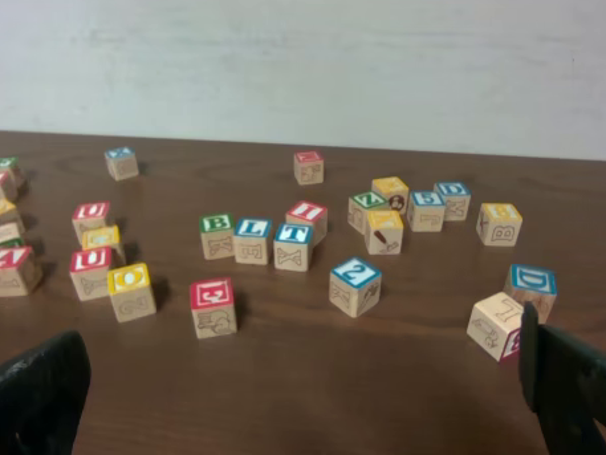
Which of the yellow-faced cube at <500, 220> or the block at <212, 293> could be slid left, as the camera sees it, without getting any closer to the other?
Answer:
the block
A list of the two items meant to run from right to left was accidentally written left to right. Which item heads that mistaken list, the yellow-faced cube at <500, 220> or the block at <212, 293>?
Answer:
the block
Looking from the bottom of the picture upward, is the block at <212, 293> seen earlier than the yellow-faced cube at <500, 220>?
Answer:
yes
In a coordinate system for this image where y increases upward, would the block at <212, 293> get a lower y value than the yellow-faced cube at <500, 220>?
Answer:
yes
